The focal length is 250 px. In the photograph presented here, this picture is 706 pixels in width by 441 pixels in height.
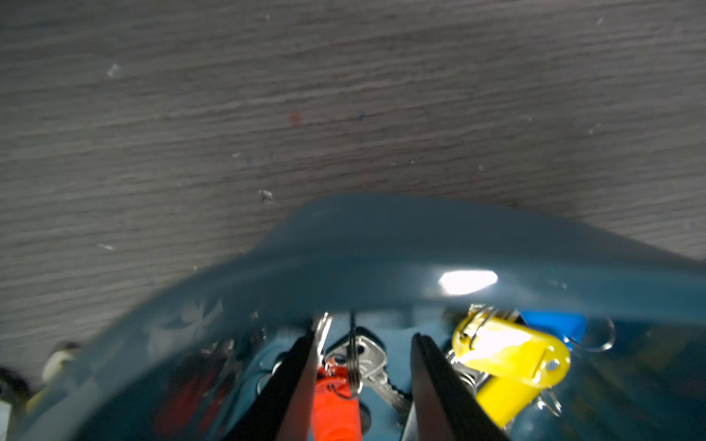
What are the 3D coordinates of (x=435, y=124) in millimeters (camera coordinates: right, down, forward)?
(26, -28, 82)

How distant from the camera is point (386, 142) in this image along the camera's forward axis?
0.271 feet

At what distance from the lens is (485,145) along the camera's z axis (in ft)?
0.279

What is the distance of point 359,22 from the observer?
7.2 centimetres

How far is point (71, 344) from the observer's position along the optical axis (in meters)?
0.100

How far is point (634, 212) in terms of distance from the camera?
9.7 cm

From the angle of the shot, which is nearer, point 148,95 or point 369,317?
point 148,95

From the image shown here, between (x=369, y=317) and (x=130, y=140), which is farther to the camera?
(x=369, y=317)

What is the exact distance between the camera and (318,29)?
0.234 feet

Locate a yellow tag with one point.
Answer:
(507,355)

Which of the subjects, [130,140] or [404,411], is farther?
[404,411]

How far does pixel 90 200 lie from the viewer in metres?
0.082

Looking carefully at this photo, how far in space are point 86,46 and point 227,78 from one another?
0.038m

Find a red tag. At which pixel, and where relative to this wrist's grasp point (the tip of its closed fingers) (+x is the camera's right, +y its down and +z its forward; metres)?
(335, 404), offset (-0.010, 0.026, 0.010)

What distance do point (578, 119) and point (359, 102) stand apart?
2.95 inches

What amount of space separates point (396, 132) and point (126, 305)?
120mm

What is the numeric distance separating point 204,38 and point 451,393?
11.5cm

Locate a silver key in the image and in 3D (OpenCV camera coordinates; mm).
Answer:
(368, 359), at (5, 59, 107)

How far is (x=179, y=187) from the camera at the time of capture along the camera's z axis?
0.272 feet

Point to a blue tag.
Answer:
(553, 325)

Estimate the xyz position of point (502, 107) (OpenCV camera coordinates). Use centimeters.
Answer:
(4.7, -3.3, 8.1)
